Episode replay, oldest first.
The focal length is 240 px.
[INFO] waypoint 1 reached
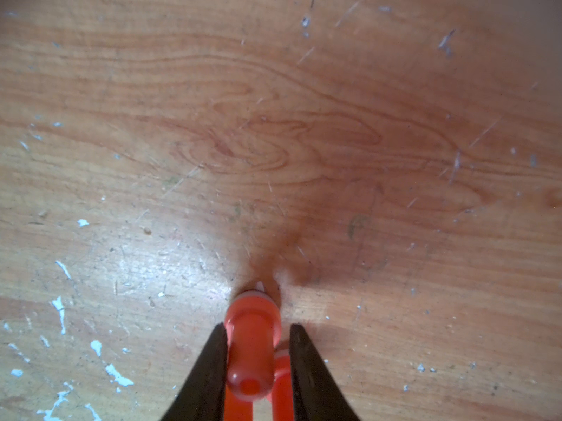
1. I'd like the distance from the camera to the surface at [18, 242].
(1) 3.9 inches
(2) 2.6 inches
1
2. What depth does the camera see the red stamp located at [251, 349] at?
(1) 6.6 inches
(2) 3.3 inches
2
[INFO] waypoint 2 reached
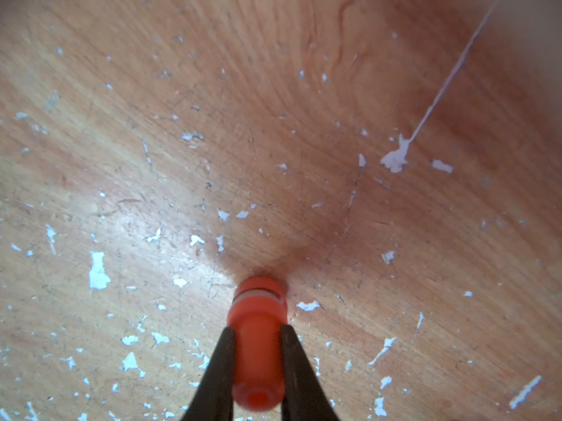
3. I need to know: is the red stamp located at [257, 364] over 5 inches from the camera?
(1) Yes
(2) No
2
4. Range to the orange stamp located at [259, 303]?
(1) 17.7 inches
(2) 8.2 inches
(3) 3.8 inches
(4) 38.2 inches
3
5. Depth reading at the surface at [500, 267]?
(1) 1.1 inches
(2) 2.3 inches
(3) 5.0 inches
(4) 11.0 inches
3
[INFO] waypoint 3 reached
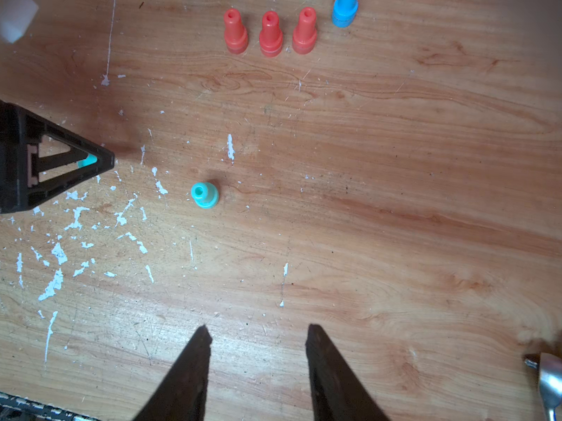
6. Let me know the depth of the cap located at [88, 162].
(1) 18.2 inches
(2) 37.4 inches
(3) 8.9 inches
3
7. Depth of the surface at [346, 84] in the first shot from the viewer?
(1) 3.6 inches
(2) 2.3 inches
1
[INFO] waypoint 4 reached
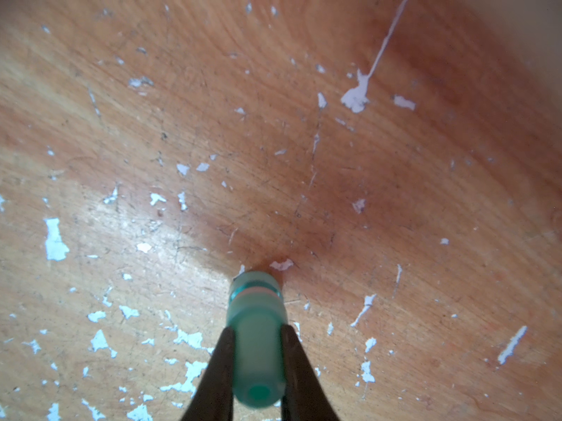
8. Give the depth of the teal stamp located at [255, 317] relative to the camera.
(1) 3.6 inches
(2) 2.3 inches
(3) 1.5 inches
1
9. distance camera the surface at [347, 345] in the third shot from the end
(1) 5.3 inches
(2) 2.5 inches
1
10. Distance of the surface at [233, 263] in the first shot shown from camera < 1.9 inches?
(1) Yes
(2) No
2
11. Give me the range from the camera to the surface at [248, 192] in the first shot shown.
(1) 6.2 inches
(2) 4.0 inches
2
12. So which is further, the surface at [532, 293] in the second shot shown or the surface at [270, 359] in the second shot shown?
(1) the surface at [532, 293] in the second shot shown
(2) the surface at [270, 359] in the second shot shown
1
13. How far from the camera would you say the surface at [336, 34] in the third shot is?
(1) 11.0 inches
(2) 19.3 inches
1
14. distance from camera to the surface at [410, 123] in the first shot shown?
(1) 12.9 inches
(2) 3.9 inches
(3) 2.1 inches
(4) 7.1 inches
2
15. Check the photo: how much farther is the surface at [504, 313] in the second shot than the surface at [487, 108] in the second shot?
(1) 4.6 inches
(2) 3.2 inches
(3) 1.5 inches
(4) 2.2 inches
3
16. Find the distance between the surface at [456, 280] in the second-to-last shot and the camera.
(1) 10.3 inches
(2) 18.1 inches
1
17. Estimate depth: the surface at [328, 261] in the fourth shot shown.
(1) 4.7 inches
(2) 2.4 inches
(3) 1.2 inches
1
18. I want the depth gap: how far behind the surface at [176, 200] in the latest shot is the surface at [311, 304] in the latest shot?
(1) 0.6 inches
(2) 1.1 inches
2
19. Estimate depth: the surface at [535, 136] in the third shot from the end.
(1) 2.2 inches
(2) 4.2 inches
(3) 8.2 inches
2
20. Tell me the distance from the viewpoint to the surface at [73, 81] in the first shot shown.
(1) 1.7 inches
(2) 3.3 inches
2
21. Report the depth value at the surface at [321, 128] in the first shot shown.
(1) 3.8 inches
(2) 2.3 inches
1
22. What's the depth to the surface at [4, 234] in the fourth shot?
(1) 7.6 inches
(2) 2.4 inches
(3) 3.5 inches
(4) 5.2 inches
3
